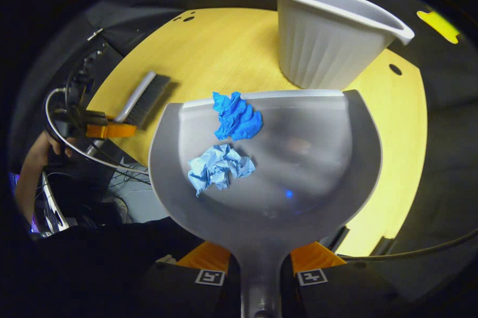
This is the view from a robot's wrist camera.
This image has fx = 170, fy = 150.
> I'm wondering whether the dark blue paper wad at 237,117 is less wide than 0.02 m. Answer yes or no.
No
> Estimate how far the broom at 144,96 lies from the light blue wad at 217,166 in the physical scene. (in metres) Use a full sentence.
The actual distance between the light blue wad at 217,166 and the broom at 144,96 is close to 0.153 m.
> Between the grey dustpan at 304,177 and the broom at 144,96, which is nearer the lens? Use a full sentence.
For the broom at 144,96 versus the grey dustpan at 304,177, closer to the camera is the grey dustpan.
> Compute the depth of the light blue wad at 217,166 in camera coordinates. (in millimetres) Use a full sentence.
From the lens, the light blue wad at 217,166 is about 149 mm away.
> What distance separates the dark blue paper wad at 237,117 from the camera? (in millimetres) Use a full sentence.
The dark blue paper wad at 237,117 appears at a camera distance of 151 mm.
